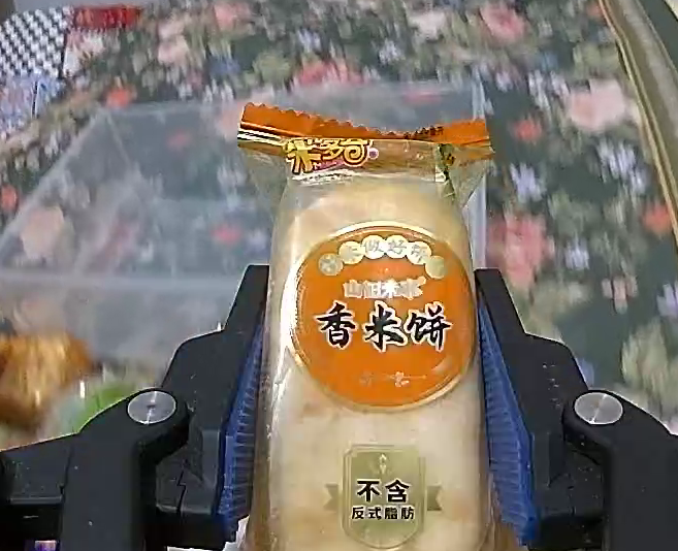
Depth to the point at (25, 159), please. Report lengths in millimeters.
481
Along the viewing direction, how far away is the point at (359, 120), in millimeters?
367
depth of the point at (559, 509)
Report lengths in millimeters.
69
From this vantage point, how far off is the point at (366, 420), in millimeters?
91
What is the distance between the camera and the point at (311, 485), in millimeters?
88
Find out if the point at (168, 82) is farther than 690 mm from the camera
No.
